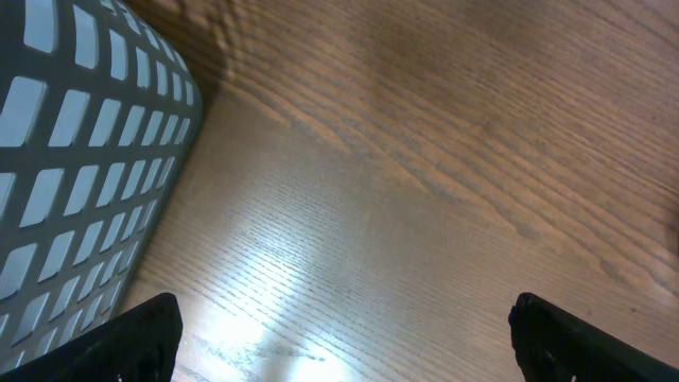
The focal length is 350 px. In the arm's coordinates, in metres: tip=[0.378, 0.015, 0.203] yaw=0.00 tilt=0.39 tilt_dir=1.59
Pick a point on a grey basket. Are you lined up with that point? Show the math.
Grey basket: pixel (102, 110)
Spot straight below the gripper: (343, 213)
Gap right in the image ≈ -0.110 m
Gap up in the image ≈ 0.066 m
Image right, in the arm's axes = (cos(yaw), sin(yaw)) = (cos(0.00), sin(0.00)) = (1.000, 0.000)
Image up, in the arm's axes = (-sin(yaw), cos(yaw)) = (0.000, 1.000)
Move = gap right × image right + gap up × image up = -0.110 × (1.000, 0.000) + 0.066 × (0.000, 1.000) = (-0.110, 0.066) m
Goal = tip + move = (0.378, 0.015) + (-0.110, 0.066) = (0.268, 0.081) m
Length of the move = √((-0.110)² + 0.066²) = 0.128 m
Lined up (within 0.02 m)? 0.128 ≥ 0.02, so no
